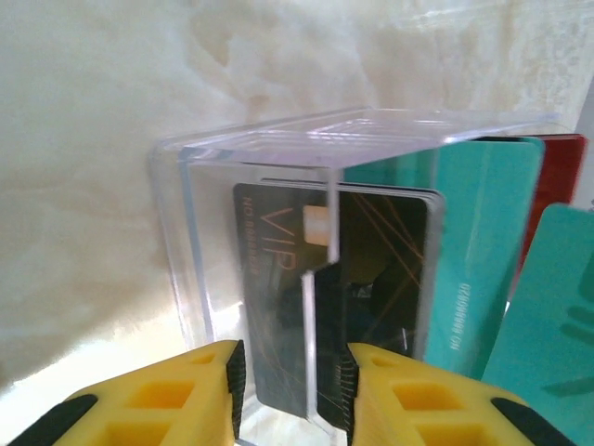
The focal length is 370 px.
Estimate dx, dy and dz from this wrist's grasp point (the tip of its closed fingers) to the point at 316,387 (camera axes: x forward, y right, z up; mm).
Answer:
(31, 8, -21)

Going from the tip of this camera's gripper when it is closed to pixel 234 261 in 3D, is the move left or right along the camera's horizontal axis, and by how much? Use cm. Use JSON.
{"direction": "left", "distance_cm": 2.0}

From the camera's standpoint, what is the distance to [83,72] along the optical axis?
0.257ft

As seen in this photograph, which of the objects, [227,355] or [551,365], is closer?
[227,355]

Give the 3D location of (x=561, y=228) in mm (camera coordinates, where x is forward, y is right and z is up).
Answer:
(96, 72, -1)

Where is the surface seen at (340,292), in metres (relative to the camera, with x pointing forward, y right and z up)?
(0.104, 0.014, -0.019)

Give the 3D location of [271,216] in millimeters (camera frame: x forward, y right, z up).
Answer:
(106, -6, 3)

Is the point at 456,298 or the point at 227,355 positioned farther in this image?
the point at 456,298

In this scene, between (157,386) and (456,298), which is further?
(456,298)

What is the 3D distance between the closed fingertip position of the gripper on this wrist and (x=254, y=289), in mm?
32

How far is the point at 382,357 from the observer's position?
0.080 metres

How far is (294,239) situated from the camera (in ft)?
0.344

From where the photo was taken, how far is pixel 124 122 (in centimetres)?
8.7

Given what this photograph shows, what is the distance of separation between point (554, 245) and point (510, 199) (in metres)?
0.017

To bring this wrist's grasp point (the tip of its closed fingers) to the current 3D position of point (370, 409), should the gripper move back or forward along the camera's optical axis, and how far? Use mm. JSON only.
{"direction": "back", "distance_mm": 27}

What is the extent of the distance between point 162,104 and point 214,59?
0.020 meters

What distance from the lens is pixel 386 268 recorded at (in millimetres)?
95

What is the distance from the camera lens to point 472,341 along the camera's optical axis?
12.5cm

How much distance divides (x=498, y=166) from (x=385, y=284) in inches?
1.84

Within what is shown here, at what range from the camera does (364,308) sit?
103 millimetres

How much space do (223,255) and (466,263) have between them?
7.8 centimetres

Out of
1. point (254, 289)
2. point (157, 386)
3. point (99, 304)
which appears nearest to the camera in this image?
point (157, 386)

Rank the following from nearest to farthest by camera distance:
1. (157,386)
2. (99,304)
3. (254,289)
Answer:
(157,386) → (99,304) → (254,289)

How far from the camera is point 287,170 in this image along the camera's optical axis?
0.338 feet

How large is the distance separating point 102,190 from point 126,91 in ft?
0.079

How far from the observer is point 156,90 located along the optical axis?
9.0 cm

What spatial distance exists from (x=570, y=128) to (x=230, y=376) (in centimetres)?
54.4
